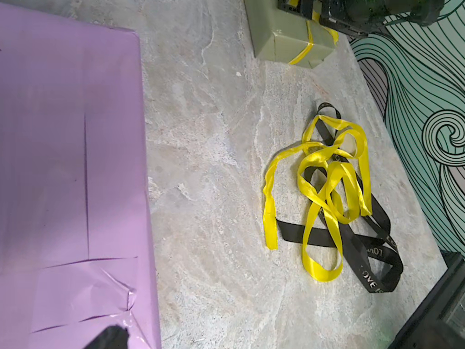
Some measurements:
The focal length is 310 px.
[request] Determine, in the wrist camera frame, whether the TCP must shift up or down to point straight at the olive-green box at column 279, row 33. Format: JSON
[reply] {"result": "up"}
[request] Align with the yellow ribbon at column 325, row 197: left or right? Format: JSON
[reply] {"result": "right"}
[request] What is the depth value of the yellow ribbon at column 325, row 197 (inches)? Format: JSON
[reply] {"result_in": 18.7}
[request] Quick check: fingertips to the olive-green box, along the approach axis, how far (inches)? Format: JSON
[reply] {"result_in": 16.8}
